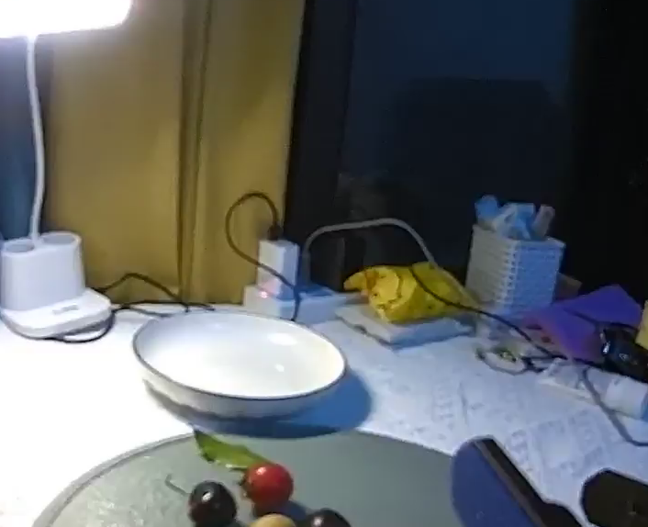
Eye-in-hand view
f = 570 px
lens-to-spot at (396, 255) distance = 69cm
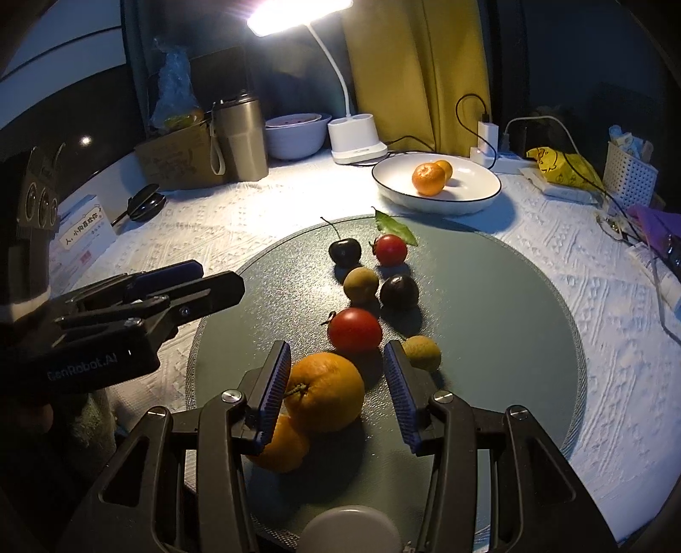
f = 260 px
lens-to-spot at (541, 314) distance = 16cm
